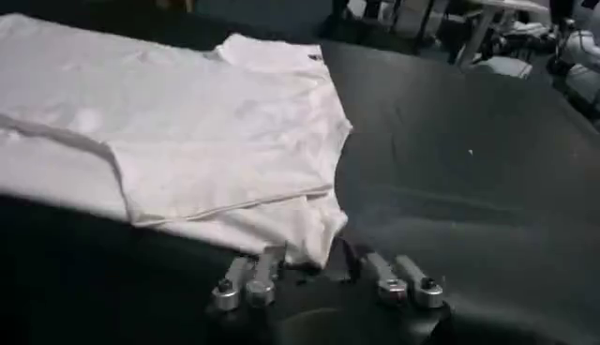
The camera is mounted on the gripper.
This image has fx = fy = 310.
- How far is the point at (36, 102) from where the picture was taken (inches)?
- Approximately 14.0 in
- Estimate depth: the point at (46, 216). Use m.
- Approximately 0.257 m
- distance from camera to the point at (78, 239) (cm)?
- Approximately 24.5 cm
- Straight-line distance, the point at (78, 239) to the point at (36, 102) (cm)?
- Approximately 22.1 cm
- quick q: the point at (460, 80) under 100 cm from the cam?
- Yes
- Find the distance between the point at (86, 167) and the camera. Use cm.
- Approximately 29.4 cm
